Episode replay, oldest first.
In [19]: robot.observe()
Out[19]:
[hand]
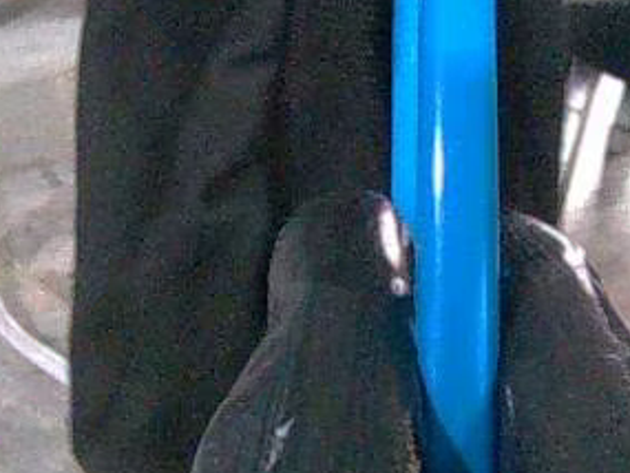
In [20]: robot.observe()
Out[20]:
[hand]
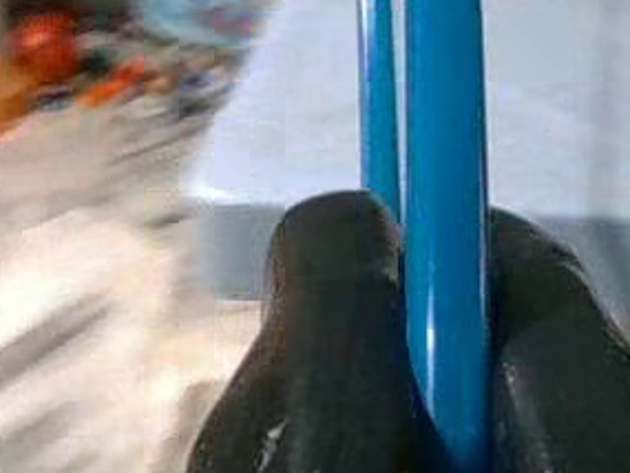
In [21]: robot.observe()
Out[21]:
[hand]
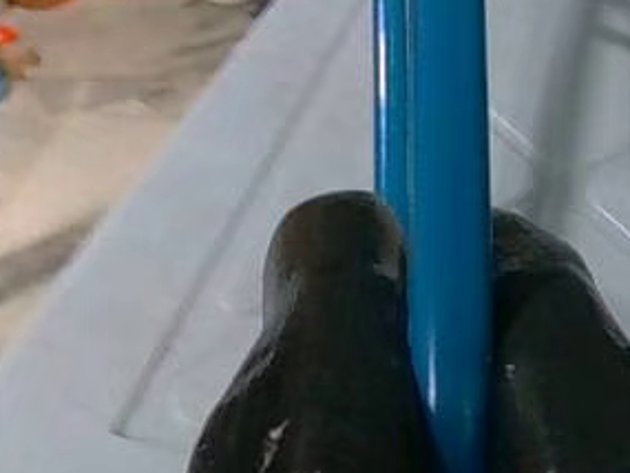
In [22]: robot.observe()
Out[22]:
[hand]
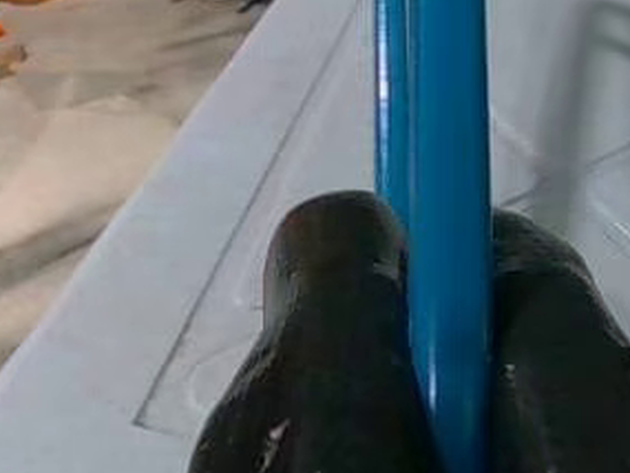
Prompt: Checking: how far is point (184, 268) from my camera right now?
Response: I'd say 7.9 inches.

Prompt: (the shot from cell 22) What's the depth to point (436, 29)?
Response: 3.2 inches from the camera.

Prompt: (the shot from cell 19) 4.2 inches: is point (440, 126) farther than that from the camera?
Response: no

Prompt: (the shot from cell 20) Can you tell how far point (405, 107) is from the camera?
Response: Point (405, 107) sits about 3.1 inches away.

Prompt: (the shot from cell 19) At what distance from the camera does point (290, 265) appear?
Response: 3.2 inches from the camera.

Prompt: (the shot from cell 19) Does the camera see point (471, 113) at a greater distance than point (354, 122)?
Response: no

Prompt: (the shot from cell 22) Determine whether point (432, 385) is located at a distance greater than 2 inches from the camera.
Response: yes

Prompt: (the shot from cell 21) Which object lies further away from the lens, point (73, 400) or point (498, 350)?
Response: Looks like point (73, 400).

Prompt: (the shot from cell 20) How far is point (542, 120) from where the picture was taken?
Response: It's 15.6 inches away.

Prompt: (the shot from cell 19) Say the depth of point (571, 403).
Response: It's about 2.5 inches away.

